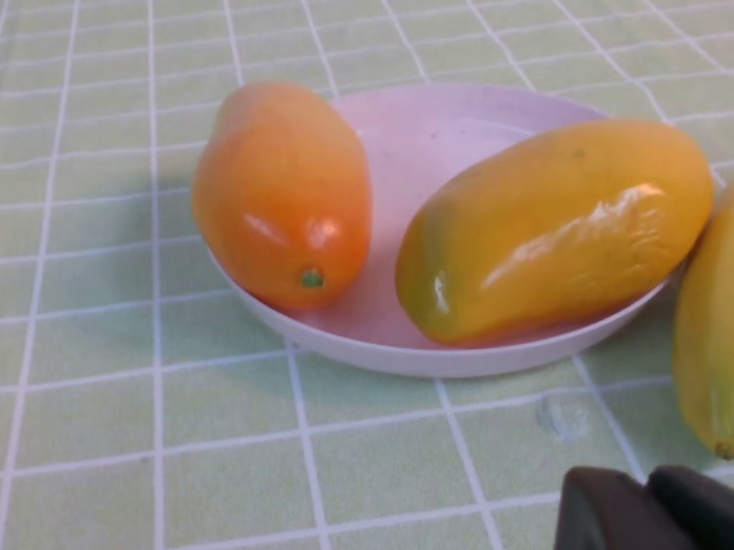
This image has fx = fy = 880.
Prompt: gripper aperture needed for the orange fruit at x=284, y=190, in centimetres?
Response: 6.6 centimetres

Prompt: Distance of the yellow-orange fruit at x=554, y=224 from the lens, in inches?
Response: 10.6 inches

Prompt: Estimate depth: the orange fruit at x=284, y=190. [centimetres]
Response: 28.5 centimetres

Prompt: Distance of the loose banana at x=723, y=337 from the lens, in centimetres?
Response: 24.5 centimetres

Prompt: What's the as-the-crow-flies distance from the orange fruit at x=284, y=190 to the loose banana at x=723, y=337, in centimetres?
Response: 13.6 centimetres

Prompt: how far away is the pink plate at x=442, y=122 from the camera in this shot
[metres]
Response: 0.405 metres

